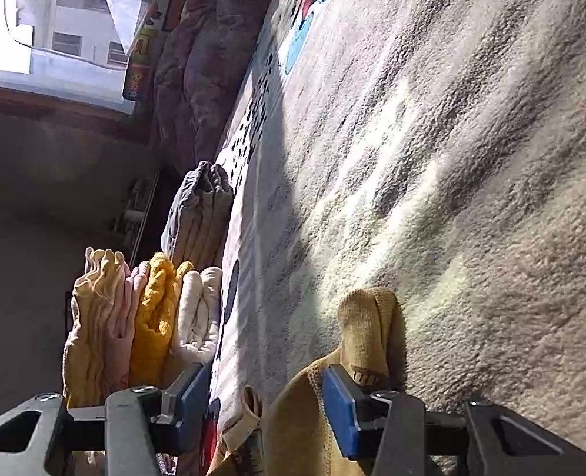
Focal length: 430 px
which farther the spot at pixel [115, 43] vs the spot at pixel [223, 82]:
The spot at pixel [115, 43].
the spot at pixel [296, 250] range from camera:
0.28 metres.
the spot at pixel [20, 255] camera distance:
2.02 metres.
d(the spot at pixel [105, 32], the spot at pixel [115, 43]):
0.07 metres.
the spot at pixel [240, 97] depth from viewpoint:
1.10 metres.
